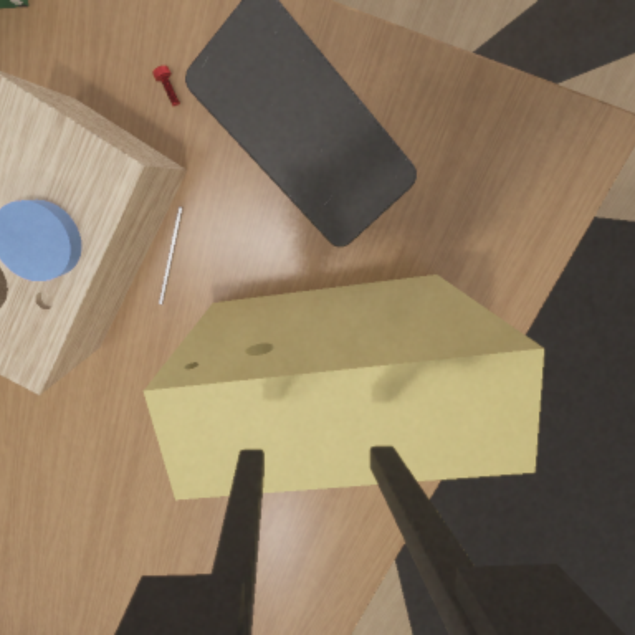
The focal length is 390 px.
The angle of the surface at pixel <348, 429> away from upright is 90°.
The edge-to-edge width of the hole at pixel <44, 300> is 1.1 cm.
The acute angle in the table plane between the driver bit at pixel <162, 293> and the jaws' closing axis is 72°.
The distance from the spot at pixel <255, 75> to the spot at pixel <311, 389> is 20.6 cm.
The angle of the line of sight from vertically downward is 19°.
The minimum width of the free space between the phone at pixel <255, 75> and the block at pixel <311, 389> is 3.1 cm.
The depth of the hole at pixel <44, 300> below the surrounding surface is 0.6 cm.
